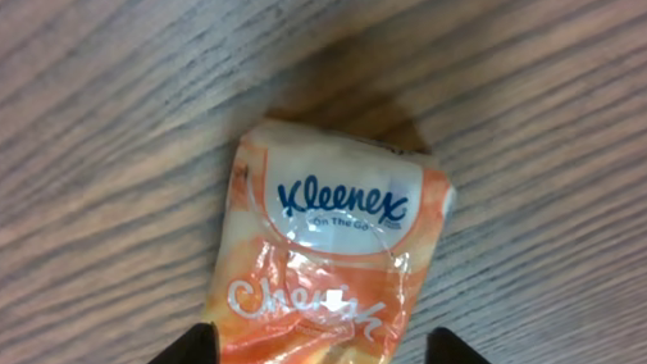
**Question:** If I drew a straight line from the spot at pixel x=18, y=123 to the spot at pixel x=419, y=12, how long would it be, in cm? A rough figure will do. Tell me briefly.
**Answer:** About 11 cm.

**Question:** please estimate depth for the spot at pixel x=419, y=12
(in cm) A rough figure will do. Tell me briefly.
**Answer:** The camera is 11 cm from the spot at pixel x=419, y=12.

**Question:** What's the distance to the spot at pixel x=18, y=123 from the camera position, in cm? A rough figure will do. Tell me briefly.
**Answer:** Estimated at 12 cm.

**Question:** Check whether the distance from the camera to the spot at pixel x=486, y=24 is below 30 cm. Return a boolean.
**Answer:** True

